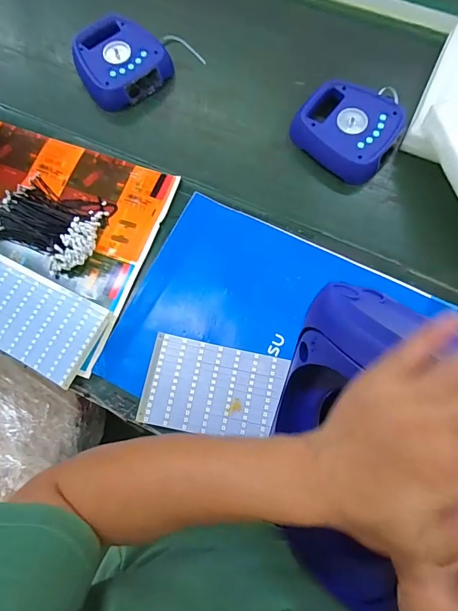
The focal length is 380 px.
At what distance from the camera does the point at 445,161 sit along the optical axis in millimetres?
587

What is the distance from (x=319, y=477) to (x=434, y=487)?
0.201ft

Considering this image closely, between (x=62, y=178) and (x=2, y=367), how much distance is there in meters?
0.478

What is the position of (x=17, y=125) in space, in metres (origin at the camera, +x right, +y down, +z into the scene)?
(-0.381, -0.324, 0.682)

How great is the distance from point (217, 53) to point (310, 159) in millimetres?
262

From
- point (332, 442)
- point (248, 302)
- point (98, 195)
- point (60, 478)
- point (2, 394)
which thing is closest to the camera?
point (332, 442)

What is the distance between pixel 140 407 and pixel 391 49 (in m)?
0.745

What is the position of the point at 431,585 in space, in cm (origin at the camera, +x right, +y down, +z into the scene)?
(12.4, 17.2, 23.2)

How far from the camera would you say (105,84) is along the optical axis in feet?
2.193

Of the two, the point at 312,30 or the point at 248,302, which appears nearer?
the point at 248,302

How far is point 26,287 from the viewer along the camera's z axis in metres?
0.615

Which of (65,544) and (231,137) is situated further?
(231,137)

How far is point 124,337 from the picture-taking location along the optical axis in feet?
1.914

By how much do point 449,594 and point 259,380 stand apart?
0.697 feet

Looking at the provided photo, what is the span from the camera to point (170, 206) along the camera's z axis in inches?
25.04

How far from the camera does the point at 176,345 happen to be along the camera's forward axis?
573 millimetres

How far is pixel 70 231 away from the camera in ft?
1.898

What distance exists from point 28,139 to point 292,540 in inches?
29.12

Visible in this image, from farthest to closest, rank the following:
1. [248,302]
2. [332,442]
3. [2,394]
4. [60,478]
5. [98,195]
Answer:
[2,394]
[98,195]
[248,302]
[60,478]
[332,442]

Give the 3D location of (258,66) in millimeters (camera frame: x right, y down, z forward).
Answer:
(53, -430, 682)

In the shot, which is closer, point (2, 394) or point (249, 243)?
point (249, 243)

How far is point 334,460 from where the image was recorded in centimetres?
22.1

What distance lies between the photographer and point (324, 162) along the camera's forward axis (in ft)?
2.137
